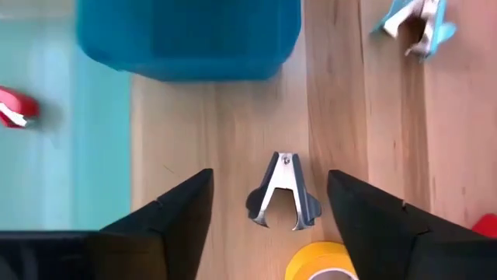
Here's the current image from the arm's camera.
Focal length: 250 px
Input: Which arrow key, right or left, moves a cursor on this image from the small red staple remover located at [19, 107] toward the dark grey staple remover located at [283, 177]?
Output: Right.
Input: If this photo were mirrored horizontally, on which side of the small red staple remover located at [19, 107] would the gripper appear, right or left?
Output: Left.
